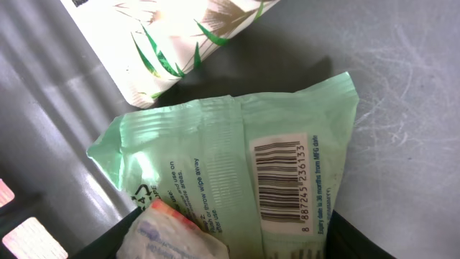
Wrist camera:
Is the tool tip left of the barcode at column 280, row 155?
yes
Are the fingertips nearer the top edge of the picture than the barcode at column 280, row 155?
no
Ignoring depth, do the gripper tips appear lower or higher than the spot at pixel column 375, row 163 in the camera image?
lower
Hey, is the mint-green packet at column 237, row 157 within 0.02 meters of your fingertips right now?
no
